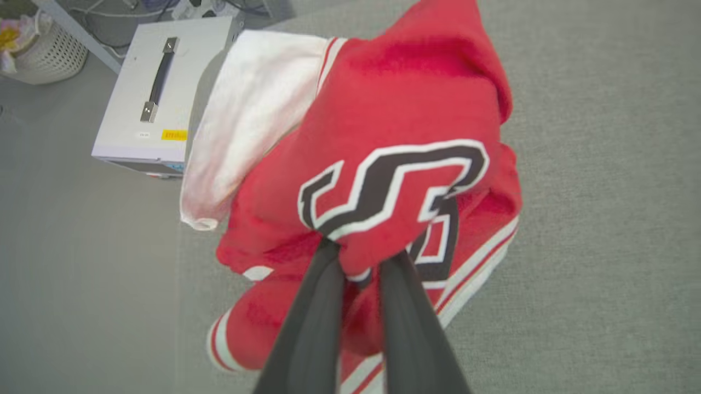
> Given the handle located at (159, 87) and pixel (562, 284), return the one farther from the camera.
Looks like the handle located at (159, 87).
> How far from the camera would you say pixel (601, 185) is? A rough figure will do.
Its depth is about 0.18 m.
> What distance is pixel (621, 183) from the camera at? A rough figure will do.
It's roughly 0.18 m from the lens.
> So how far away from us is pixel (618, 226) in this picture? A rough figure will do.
0.17 m.
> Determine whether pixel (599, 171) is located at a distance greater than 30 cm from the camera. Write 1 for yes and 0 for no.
0
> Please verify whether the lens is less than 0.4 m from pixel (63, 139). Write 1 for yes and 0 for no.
0
